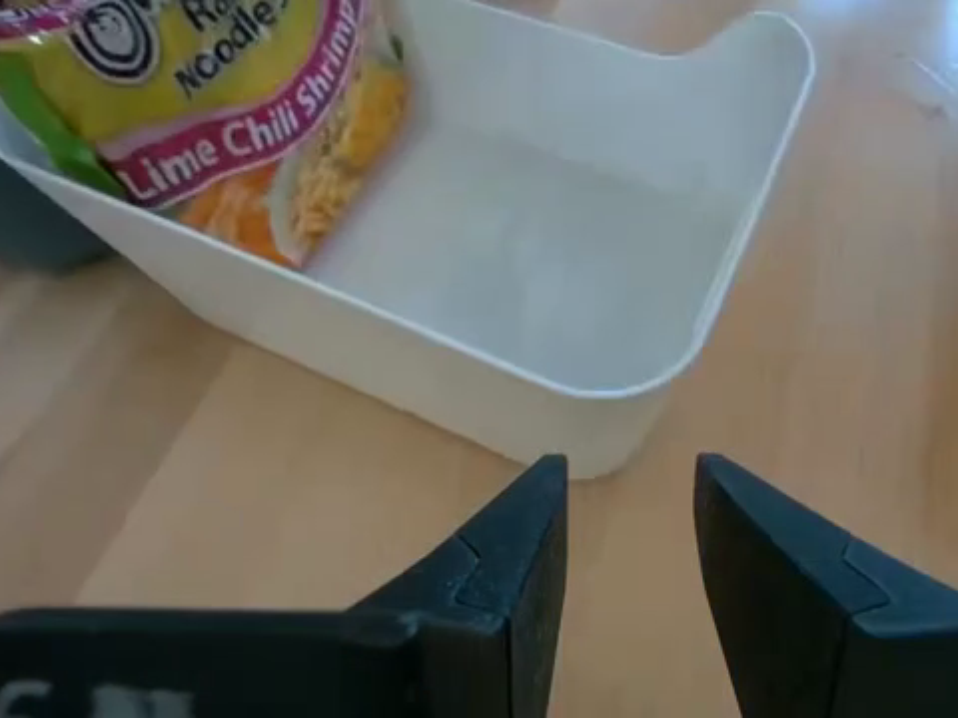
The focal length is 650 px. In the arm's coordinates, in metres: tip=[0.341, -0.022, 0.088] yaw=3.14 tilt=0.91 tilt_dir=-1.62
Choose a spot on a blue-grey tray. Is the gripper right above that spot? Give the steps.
Blue-grey tray: at (4, 208)
Where the gripper would land: (588, 600)
Gap right in the image ~ -0.186 m
Gap up in the image ~ 0.109 m
Image right, in the arm's axes = (cos(yaw), sin(yaw)) = (cos(3.14), sin(3.14)) = (-1.000, 0.002)
Image up, in the arm's axes = (-sin(yaw), cos(yaw)) = (-0.002, -1.000)
Move = gap right * image right + gap up * image up = -0.186 * (-1.000, 0.002) + 0.109 * (-0.002, -1.000) = (0.186, -0.109) m
Target = tip + move = (0.341, -0.022) + (0.186, -0.109) = (0.527, -0.131) m
Distance to move = sqrt(0.186**2 + (-0.109)**2) = 0.216 m
Lined up (within 0.02 m)? 0.216 >= 0.02, so no
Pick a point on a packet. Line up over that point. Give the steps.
Packet: at (226, 108)
Where the gripper would land: (588, 600)
Gap right in the image ~ -0.107 m
Gap up in the image ~ 0.119 m
Image right, in the arm's axes = (cos(yaw), sin(yaw)) = (cos(3.14), sin(3.14)) = (-1.000, 0.002)
Image up, in the arm's axes = (-sin(yaw), cos(yaw)) = (-0.002, -1.000)
Move = gap right * image right + gap up * image up = -0.107 * (-1.000, 0.002) + 0.119 * (-0.002, -1.000) = (0.107, -0.119) m
Target = tip + move = (0.341, -0.022) + (0.107, -0.119) = (0.448, -0.141) m
Distance to move = sqrt(0.107**2 + (-0.119)**2) = 0.160 m
Lined up before the move (within 0.02 m)? 0.160 >= 0.02, so no
